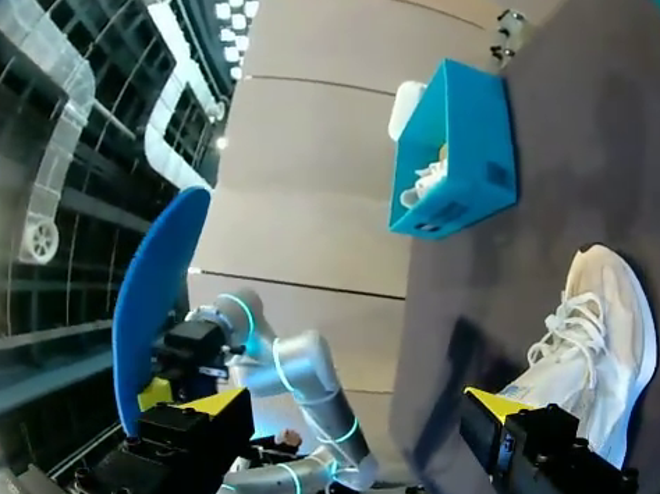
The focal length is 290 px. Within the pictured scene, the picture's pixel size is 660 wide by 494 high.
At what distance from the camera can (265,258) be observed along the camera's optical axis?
1.741 meters

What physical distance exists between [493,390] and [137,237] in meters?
7.257

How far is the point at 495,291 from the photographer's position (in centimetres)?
45.8

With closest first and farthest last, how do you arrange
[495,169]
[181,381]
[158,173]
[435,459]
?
[181,381]
[495,169]
[435,459]
[158,173]

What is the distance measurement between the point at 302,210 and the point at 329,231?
0.224 m

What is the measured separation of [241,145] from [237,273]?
34.85 inches

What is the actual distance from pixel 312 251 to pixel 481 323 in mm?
1360

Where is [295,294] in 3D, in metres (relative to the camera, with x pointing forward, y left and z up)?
(1.717, 0.204, -0.277)

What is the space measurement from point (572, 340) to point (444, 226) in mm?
485

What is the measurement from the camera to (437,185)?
455 millimetres

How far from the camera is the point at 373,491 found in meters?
1.131

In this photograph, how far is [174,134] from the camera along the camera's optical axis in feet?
19.060

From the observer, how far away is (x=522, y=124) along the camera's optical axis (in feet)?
1.357

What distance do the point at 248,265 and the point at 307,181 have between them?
0.671m

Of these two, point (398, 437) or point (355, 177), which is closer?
point (398, 437)

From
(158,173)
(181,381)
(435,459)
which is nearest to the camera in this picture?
(181,381)

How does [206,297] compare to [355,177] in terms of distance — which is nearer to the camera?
[206,297]

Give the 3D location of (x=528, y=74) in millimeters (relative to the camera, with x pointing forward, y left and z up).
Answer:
(387, -353, 344)

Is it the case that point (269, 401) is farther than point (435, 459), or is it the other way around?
point (269, 401)

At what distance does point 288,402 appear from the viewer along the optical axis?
5.976ft

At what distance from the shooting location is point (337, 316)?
1.748 m

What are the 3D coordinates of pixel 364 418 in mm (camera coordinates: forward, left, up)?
(1806, -224, -1203)

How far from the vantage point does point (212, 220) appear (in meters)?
1.806
